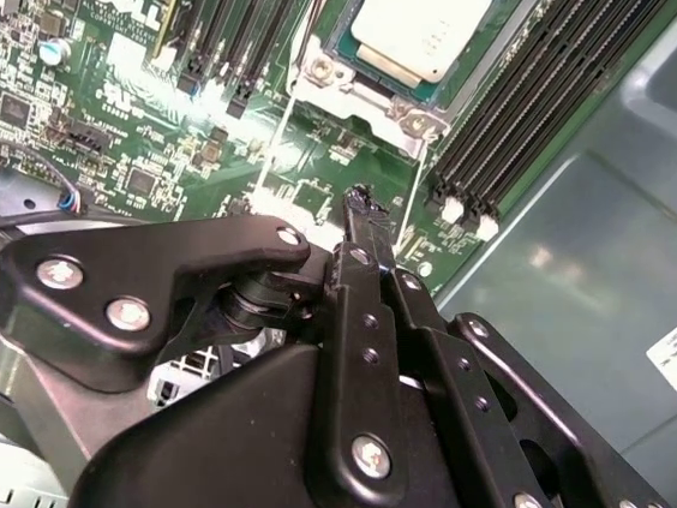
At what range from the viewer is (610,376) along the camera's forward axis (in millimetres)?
157

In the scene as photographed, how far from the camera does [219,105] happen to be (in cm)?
20.1

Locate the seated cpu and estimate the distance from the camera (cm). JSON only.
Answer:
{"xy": [425, 19], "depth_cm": 17.9}

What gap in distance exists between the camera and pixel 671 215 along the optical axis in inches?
6.33

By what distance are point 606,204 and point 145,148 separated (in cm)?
19.4

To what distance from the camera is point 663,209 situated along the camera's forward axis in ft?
0.539

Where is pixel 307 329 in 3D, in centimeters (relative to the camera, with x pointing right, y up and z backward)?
(-0.7, -1.8, -11.2)

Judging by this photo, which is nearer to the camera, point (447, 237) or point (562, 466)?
point (562, 466)

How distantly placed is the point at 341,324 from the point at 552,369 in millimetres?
123

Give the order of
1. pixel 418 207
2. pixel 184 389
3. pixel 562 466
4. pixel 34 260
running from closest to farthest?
1. pixel 34 260
2. pixel 562 466
3. pixel 184 389
4. pixel 418 207

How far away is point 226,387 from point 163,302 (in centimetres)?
1.7

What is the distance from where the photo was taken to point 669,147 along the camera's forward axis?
0.564ft

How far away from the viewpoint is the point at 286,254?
0.357 feet

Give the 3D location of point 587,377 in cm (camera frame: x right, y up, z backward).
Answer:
(8.5, -4.2, -16.4)

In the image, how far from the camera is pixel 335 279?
0.109 m

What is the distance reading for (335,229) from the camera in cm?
23.8

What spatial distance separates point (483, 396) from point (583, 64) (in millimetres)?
168
